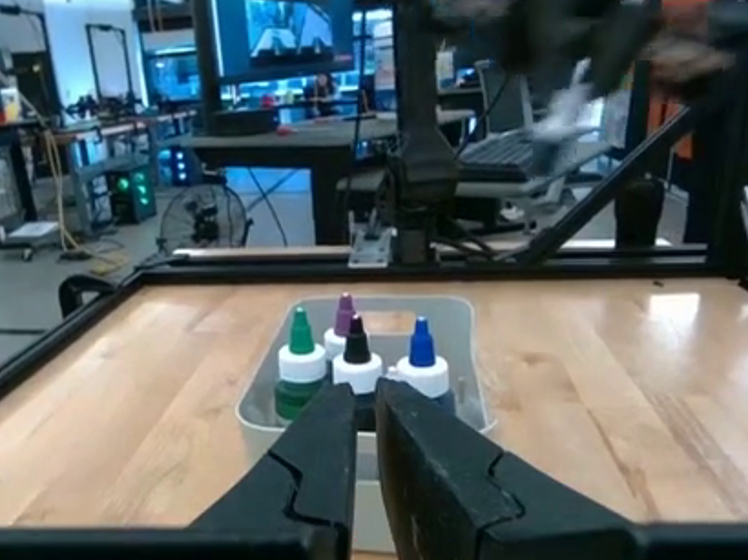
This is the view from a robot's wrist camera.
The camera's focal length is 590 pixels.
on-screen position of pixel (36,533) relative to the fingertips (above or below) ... Below
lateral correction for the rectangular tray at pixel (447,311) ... Right: 10.8 centimetres
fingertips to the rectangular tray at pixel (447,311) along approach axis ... 35.9 centimetres
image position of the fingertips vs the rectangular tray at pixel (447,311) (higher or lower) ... Lower
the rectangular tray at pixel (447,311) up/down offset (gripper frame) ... Down: 12.5 centimetres
